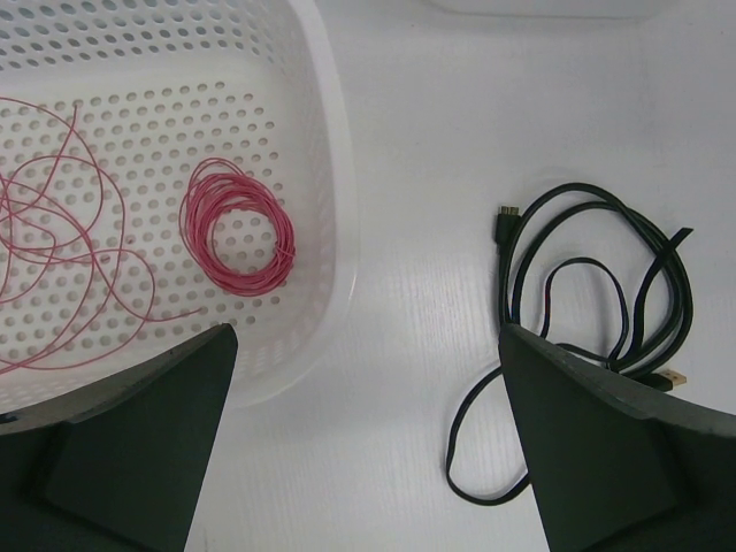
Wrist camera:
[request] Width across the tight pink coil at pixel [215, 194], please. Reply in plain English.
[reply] In reality, the tight pink coil at pixel [215, 194] is 2.5 inches wide.
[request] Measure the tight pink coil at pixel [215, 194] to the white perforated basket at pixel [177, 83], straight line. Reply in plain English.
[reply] The 3D distance between the tight pink coil at pixel [215, 194] and the white perforated basket at pixel [177, 83] comes to 3.3 inches.
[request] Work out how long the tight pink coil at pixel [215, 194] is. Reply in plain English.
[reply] Tip to tip, the tight pink coil at pixel [215, 194] measures about 3.7 inches.
